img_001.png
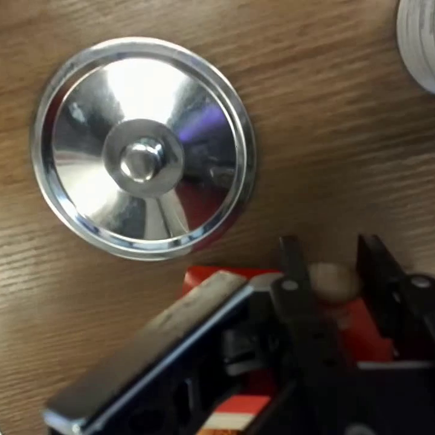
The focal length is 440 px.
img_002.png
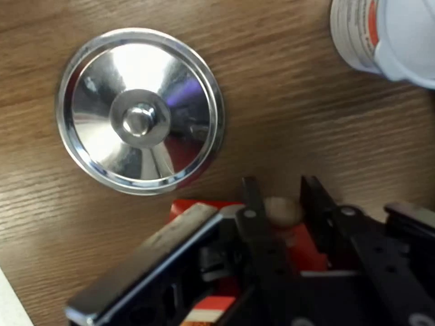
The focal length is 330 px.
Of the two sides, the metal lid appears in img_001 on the left.
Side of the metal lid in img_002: left.
